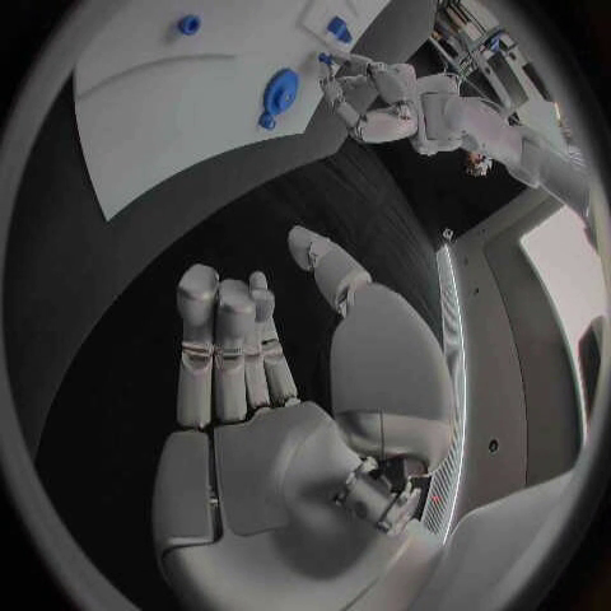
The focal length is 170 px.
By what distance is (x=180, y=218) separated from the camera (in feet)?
0.721

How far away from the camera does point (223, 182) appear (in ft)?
0.846

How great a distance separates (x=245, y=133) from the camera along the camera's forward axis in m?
0.200

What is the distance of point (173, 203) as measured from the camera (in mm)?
188

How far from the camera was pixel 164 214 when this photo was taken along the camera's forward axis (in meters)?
0.185

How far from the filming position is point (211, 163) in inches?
7.96

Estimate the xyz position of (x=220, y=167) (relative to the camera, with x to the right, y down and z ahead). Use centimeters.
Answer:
(-12.9, -17.7, 22.4)

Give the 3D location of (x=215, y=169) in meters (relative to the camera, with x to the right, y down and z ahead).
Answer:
(-0.135, -0.171, 0.219)

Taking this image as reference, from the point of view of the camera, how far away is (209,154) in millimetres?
179

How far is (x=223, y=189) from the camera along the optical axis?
0.888ft

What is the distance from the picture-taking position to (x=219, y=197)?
0.278 m
